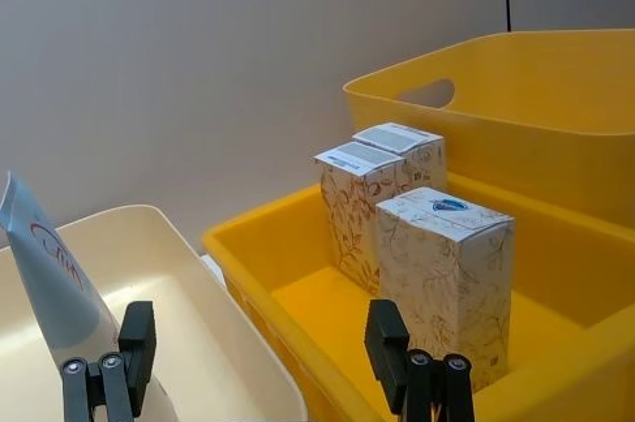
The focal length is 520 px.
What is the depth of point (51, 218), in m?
0.46
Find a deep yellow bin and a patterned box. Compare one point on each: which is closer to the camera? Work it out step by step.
Deep yellow bin: at (586, 348), depth: about 19.3 cm
Patterned box: at (446, 248), depth: about 23.4 cm
Comparison: 19.3 < 23.4
Closer: deep yellow bin
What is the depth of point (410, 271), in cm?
26.7
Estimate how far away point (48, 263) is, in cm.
21.0
